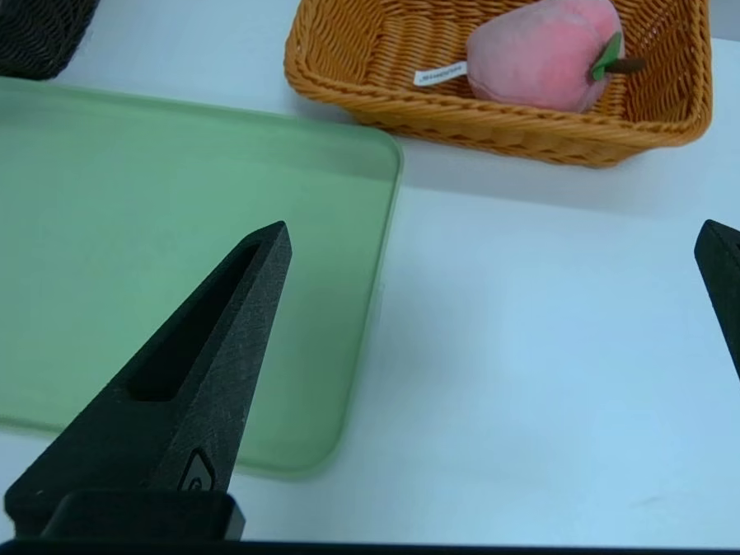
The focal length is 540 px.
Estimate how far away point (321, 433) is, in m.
0.352
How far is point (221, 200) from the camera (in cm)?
41.9
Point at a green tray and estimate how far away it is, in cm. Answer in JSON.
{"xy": [91, 190], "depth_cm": 42.0}
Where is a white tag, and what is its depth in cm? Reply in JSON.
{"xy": [428, 77], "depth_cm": 45.3}
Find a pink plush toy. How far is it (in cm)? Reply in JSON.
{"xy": [534, 50], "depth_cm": 36.6}
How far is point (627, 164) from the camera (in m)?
0.444
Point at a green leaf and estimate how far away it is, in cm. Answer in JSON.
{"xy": [611, 54], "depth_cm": 37.3}
